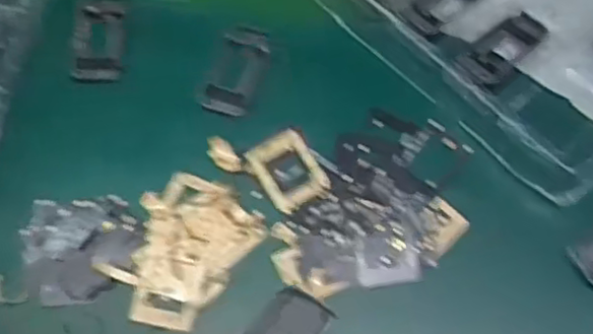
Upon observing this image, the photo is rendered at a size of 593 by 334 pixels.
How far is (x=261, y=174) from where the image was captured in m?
0.498

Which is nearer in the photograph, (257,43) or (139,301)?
(139,301)

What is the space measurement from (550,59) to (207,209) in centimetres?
29.2

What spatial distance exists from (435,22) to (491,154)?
0.374ft

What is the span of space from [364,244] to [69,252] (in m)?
0.198

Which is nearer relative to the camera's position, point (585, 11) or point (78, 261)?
point (78, 261)

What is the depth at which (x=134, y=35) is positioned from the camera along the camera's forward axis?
22.53 inches

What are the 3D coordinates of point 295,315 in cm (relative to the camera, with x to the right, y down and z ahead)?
(0.0, 8.0, 37.0)

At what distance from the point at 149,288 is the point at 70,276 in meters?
0.054

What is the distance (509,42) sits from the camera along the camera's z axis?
516 mm

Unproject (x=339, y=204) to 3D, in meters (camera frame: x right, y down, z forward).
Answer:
(0.031, 0.026, 0.480)

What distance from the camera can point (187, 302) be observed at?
462 millimetres

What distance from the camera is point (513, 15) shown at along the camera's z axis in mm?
536

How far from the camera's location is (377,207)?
478mm

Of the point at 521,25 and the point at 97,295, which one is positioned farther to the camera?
the point at 521,25

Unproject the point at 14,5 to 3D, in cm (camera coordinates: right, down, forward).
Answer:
(-20.3, -11.7, 52.8)

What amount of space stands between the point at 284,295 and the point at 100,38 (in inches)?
11.45

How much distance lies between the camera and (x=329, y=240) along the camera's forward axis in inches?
18.60

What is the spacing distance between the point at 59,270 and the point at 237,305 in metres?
0.121

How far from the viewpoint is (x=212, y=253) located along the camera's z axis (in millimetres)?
473

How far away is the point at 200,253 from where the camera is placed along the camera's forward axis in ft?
1.555
